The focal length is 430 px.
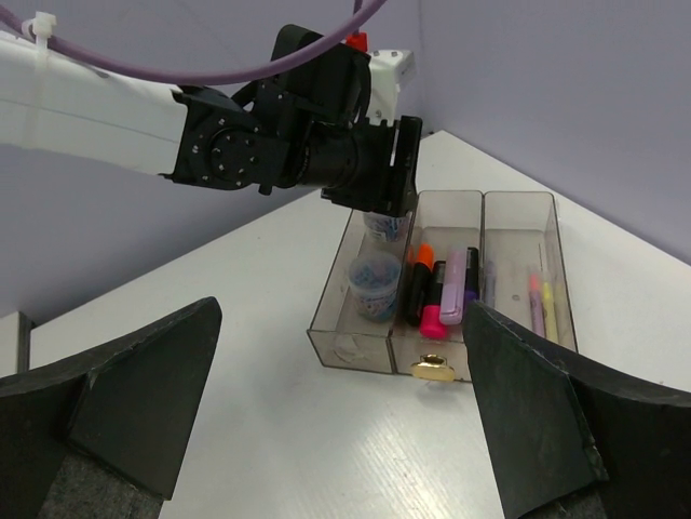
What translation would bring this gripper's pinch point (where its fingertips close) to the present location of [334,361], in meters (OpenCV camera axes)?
(-0.015, 0.088, 0.287)

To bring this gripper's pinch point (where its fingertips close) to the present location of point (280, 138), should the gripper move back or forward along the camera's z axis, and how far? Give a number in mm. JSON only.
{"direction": "forward", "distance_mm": 145}

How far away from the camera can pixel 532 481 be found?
0.09 m

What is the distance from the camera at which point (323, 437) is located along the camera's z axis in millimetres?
395

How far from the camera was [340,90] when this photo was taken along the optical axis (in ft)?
0.98

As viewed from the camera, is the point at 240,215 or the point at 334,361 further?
the point at 240,215

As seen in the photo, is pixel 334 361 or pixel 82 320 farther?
pixel 82 320

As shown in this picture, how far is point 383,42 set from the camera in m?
0.66

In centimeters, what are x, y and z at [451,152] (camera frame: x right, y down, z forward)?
(15.9, -16.9, 68.6)

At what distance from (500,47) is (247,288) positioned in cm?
45.9

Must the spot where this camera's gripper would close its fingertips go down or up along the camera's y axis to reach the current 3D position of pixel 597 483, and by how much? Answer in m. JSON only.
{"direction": "down", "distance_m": 0.017}

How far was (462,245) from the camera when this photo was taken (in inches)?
19.79

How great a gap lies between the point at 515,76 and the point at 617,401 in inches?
22.96

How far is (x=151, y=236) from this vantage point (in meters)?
0.62

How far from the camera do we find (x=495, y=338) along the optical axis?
115 millimetres

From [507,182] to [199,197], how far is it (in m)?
0.45

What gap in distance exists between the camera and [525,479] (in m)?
0.09

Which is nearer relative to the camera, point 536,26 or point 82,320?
point 536,26

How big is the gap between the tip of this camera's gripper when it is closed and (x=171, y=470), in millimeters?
69

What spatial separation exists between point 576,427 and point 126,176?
0.61 metres

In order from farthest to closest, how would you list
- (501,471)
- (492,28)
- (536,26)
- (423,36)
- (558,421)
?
(423,36) > (492,28) > (536,26) > (501,471) > (558,421)

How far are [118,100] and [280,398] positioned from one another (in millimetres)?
308

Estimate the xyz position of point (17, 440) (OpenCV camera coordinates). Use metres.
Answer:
(-0.050, 0.027, 0.063)

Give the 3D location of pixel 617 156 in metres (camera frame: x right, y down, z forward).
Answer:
(0.300, -0.115, 0.479)

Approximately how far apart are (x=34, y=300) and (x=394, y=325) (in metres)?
0.52

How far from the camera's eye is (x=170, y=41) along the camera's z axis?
507 millimetres

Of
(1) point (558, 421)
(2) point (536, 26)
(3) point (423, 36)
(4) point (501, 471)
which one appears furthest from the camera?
(3) point (423, 36)
